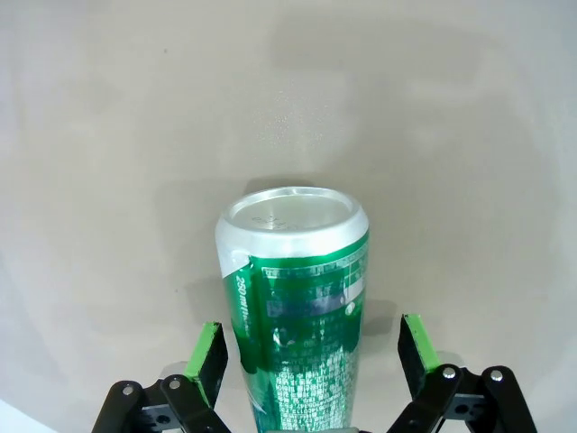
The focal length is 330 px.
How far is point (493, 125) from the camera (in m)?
0.12
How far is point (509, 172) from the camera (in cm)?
12.3
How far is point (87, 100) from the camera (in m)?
0.14
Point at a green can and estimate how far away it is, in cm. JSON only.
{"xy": [293, 271], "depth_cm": 9.9}
